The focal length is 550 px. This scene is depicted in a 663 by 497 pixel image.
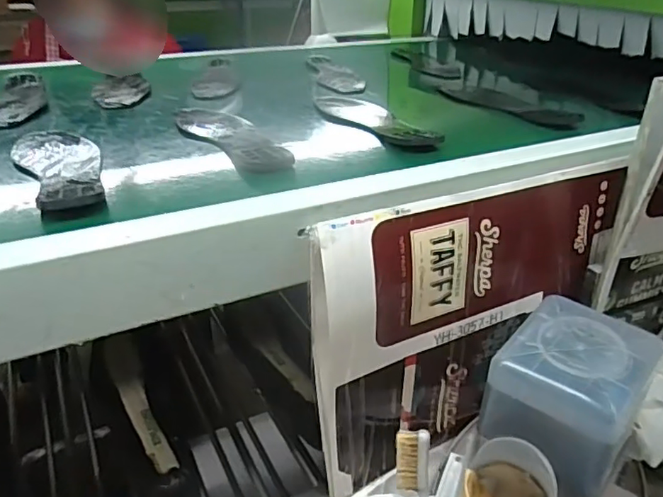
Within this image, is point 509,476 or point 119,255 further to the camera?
point 509,476

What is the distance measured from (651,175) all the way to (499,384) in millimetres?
278

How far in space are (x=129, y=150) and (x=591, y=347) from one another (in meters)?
0.56

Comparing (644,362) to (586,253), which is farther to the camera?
(586,253)

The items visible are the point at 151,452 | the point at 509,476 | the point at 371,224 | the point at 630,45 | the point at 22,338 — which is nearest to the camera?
the point at 22,338

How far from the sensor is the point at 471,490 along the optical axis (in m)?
0.55

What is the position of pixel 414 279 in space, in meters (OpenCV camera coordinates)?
(0.085, 0.031, 0.564)

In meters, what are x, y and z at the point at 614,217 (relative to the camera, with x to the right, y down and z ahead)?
(0.346, -0.038, 0.666)

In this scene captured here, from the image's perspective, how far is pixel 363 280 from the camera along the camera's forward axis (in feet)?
1.75

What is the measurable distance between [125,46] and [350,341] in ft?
4.46

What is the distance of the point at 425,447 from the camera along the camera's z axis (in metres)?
0.40

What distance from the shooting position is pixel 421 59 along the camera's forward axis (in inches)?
58.81

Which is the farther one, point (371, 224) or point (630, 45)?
point (630, 45)

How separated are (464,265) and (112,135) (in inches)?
18.10

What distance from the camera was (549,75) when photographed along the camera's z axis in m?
1.16

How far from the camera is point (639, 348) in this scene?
56.1 cm

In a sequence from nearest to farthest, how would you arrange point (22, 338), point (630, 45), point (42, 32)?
point (22, 338), point (630, 45), point (42, 32)

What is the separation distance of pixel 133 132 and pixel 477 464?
56.7 centimetres

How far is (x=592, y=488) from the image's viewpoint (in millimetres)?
548

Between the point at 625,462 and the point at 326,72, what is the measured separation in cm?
79.3

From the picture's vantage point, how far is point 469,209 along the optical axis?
572 millimetres

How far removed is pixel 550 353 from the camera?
1.839 feet

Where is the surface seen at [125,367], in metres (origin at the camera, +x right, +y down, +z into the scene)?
(-0.269, 0.156, 0.735)
